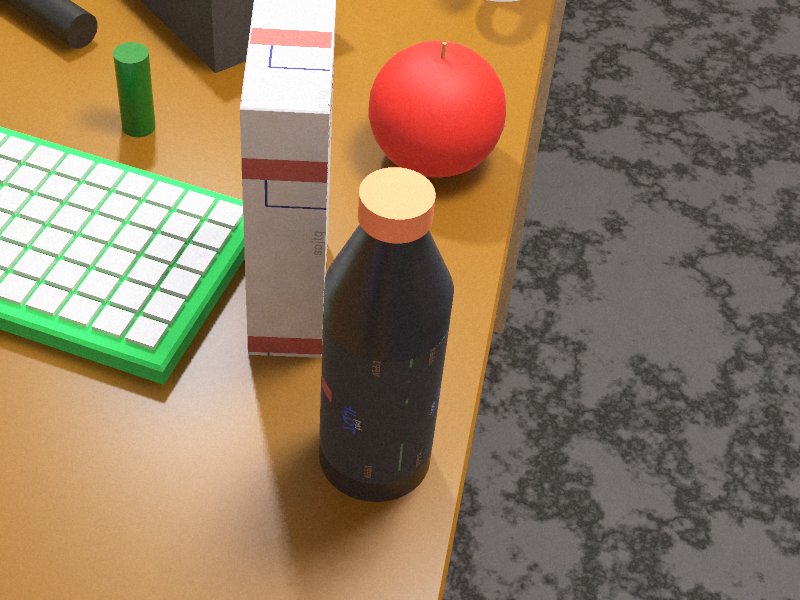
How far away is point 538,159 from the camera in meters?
2.044

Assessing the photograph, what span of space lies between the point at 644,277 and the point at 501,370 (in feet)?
0.948

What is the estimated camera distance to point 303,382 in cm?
66.1

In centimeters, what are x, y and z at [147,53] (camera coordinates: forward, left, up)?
(74.7, 14.6, 14.3)

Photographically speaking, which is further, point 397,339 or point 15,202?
point 15,202

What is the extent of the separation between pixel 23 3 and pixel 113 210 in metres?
0.207

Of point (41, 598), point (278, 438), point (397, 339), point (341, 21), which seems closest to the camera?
point (397, 339)

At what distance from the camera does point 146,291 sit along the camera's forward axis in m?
0.673

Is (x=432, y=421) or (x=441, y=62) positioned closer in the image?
(x=432, y=421)

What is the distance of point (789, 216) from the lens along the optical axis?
6.535 feet

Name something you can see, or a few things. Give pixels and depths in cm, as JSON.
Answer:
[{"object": "cylinder", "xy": [134, 89], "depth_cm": 75.4}, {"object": "bottle", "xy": [384, 342], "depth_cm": 52.9}]

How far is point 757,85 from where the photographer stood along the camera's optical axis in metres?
2.213

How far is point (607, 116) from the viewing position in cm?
212.9

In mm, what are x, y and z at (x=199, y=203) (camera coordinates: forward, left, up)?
(721, 112, 54)

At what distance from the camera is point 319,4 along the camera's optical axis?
60.5 cm

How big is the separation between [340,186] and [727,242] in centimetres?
129.4

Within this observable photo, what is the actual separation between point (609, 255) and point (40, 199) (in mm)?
1298

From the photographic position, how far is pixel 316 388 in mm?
659
